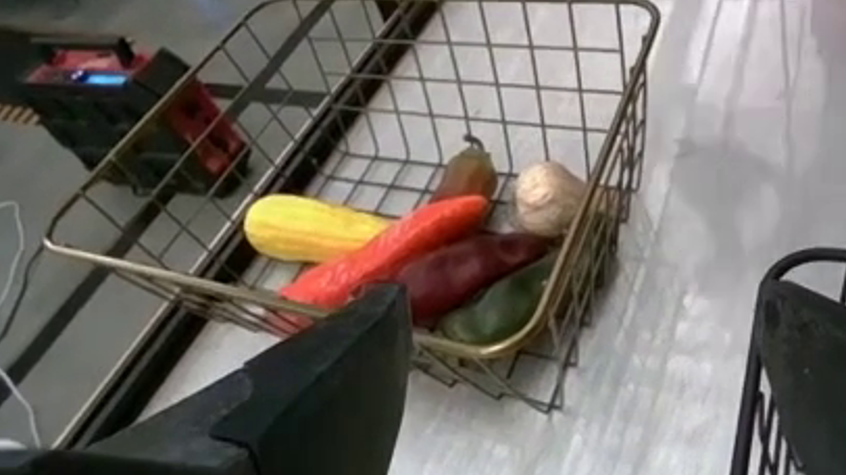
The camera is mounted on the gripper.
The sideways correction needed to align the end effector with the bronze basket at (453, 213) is 5.0 cm to the left.
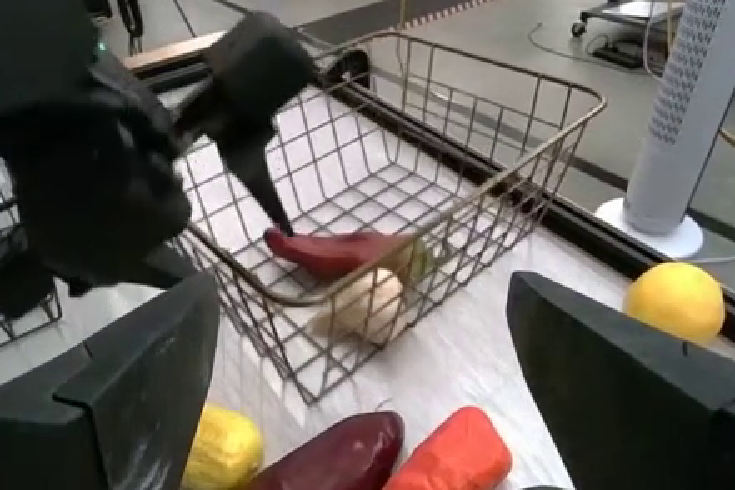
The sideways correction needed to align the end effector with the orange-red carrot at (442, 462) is 5.4 cm to the right.
